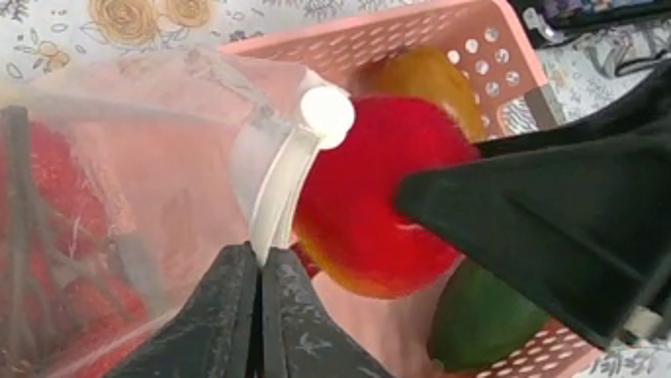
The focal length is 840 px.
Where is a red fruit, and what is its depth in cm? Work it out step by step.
Location: (372, 247)
Endpoints: (364, 295), (404, 97)
Span in the image = √((404 - 364)² + (295 - 97)²) = 202 px
Real span ≈ 7.2 cm
Depth = focal length · real span / span in the image = 840 · 7.2 / 202 = 29.9 cm
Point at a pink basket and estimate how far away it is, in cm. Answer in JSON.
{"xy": [470, 26], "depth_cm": 51.0}
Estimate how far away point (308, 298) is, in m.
0.117
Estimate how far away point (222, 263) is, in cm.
13.2
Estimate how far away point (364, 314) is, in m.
0.456
